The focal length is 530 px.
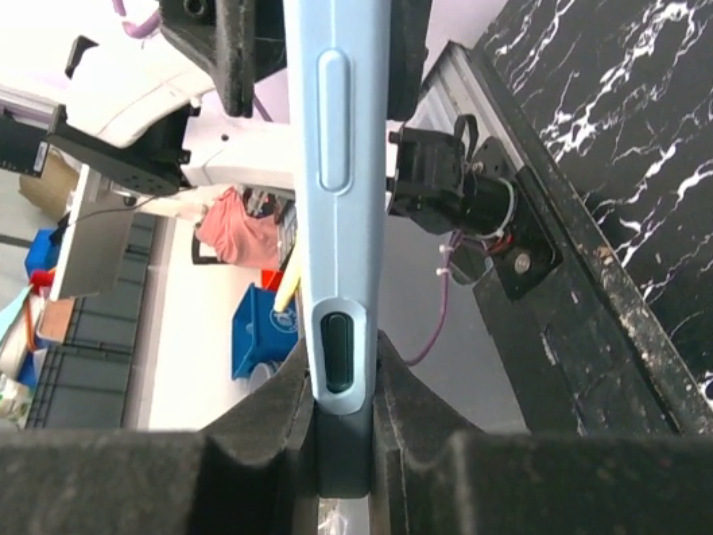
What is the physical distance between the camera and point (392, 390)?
98mm

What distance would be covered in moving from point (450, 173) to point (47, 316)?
2311 mm

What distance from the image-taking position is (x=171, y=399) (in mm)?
2343

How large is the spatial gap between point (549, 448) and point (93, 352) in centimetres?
253.2

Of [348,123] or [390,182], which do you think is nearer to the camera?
[348,123]

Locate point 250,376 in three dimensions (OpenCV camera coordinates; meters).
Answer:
(-0.503, 0.515, 2.487)

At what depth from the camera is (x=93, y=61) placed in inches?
15.17

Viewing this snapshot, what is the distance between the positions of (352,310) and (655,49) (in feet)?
1.548

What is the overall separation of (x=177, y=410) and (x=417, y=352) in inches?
76.92

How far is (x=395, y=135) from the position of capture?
486 mm

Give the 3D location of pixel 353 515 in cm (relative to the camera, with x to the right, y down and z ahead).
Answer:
(-0.4, 33.5, 70.8)

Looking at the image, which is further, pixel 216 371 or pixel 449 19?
pixel 216 371

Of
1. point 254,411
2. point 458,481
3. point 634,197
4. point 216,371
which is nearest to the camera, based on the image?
point 458,481

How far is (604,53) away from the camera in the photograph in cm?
48.7

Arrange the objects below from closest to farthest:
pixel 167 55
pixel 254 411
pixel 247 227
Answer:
pixel 254 411, pixel 167 55, pixel 247 227

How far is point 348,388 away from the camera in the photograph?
0.308 feet

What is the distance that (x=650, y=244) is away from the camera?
404 mm

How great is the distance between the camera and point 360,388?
0.308ft

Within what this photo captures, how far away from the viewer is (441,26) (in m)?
0.726

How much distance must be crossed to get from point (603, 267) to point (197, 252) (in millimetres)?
1587

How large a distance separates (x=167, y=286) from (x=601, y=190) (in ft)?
8.405

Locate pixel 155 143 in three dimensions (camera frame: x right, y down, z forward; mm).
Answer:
(-175, -108, 458)

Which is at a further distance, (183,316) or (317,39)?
(183,316)
